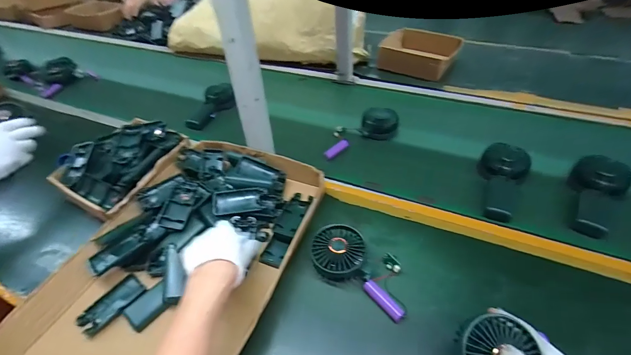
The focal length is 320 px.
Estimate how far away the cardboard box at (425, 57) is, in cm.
100.4
